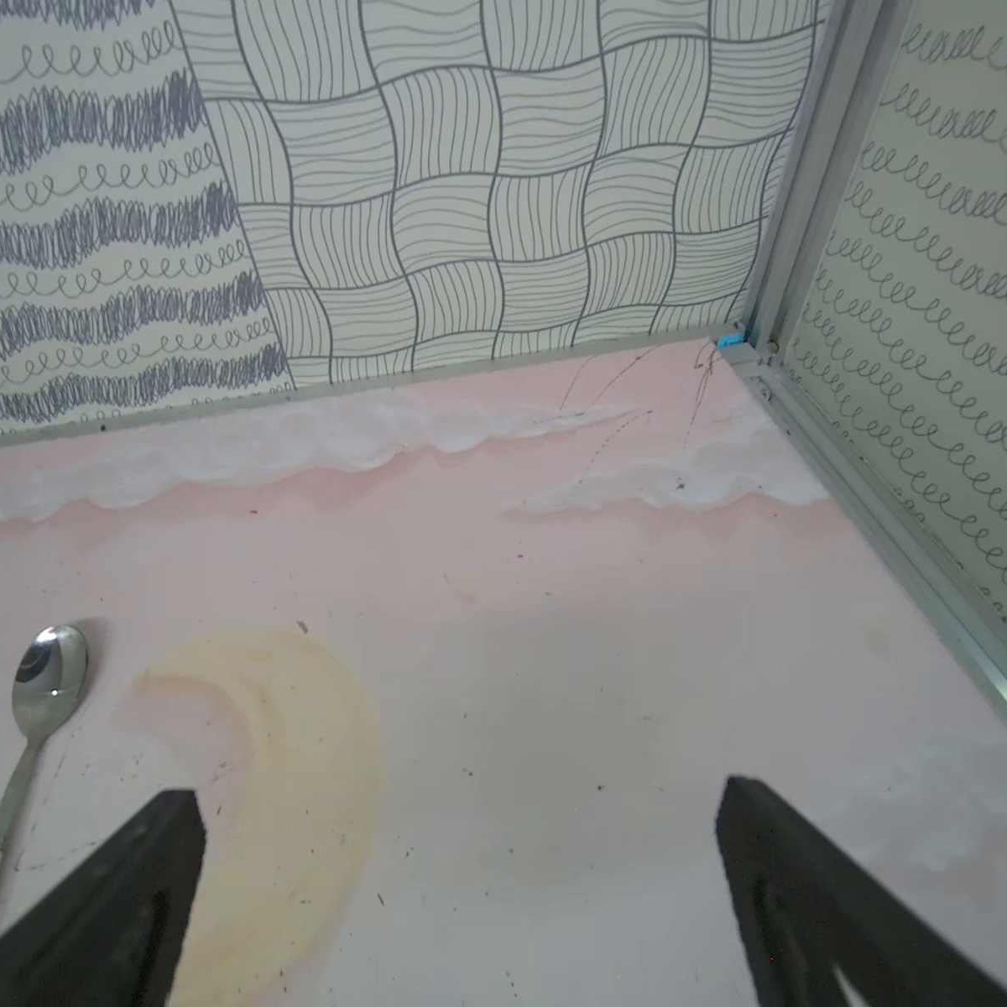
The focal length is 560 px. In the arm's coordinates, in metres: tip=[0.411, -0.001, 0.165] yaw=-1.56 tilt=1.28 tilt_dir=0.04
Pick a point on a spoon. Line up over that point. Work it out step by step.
Spoon: pixel (49, 680)
Going straight down, the gripper lands at: (485, 980)
Offset right in the picture ≈ -0.209 m
Offset up in the picture ≈ 0.104 m
Picture right, in the arm's axes = (cos(yaw), sin(yaw)) = (cos(-1.56), sin(-1.56)) = (0.011, -1.000)
Picture up, in the arm's axes = (-sin(yaw), cos(yaw)) = (1.000, 0.011)
Move = offset right × picture right + offset up × picture up = -0.209 × (0.011, -1.000) + 0.104 × (1.000, 0.011) = (0.102, 0.210) m
Target = tip + move = (0.411, -0.001) + (0.102, 0.210) = (0.513, 0.209) m
Length of the move = √(0.102² + 0.210²) = 0.233 m
Lined up to begin with (within 0.02 m)? 0.233 ≥ 0.02, so no
